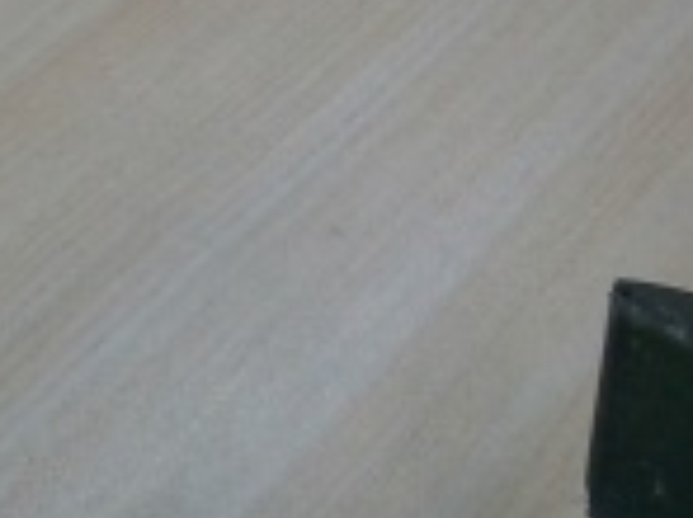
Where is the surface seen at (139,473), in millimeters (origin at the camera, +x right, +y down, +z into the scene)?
(-28, 28, 133)

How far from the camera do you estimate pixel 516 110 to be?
0.559 feet

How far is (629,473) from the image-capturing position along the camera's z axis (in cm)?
9.2

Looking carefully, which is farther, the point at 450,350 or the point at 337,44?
the point at 337,44

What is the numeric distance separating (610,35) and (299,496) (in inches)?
3.78

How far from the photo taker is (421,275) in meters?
0.152

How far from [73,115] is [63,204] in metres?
0.019

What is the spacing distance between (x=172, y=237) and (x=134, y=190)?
0.036 feet

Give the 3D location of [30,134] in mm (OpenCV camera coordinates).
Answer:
(-52, -21, 163)

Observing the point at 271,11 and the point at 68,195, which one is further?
the point at 271,11

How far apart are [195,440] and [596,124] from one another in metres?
0.081

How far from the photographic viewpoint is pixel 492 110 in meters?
0.170

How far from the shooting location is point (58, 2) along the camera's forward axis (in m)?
0.181

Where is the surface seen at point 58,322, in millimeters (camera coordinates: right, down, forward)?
(-42, 9, 145)

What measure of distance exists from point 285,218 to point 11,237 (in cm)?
4.2

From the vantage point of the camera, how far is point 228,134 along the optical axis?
0.165 meters

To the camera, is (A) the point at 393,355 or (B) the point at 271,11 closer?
(A) the point at 393,355

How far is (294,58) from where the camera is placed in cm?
17.5

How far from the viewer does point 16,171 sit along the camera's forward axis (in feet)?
0.523

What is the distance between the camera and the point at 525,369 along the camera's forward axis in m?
0.145
